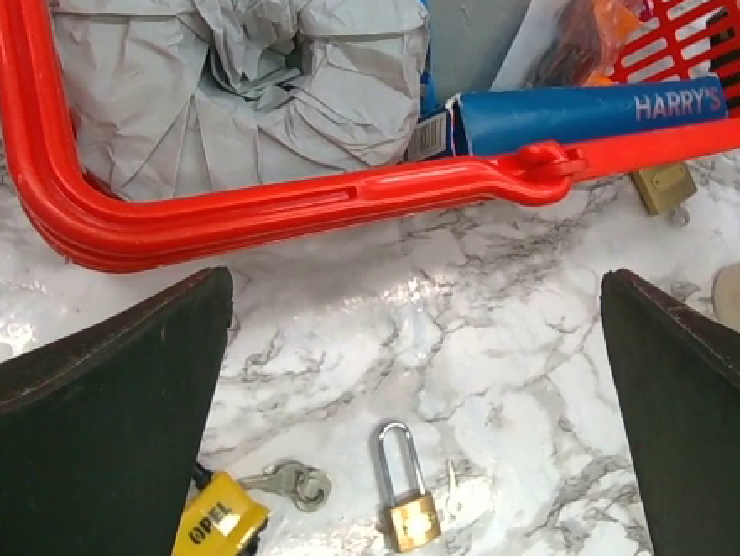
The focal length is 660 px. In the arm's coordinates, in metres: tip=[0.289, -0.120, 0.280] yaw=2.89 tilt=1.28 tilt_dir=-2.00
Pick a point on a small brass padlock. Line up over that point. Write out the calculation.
Small brass padlock: at (413, 518)
Where the gripper would land: (191, 376)
Error right in the picture ~ 0.138 m
Error up in the picture ~ -0.077 m
Picture right, in the arm's axes = (cos(yaw), sin(yaw)) = (cos(2.89), sin(2.89)) = (-0.969, 0.249)
Picture up, in the arm's axes = (-sin(yaw), cos(yaw)) = (-0.249, -0.969)
Move = error right * picture right + error up * picture up = 0.138 * (-0.969, 0.249) + (-0.077) * (-0.249, -0.969) = (-0.115, 0.109) m
Goal = tip + move = (0.289, -0.120) + (-0.115, 0.109) = (0.174, -0.011) m
Length of the move = sqrt((-0.115)**2 + 0.109**2) = 0.158 m
Lined up before moving (within 0.02 m)? 0.158 >= 0.02, so no
